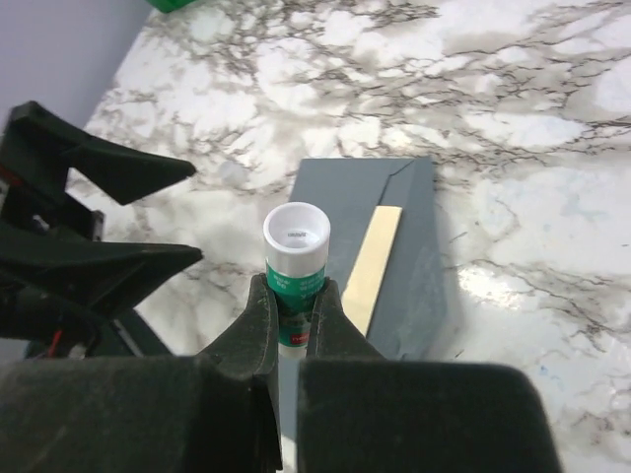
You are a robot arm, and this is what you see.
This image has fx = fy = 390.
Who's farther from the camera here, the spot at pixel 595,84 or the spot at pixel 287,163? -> The spot at pixel 287,163.
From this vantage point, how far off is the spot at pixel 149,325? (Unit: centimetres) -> 39.7 cm.
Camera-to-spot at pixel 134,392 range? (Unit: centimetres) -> 3.3 cm.
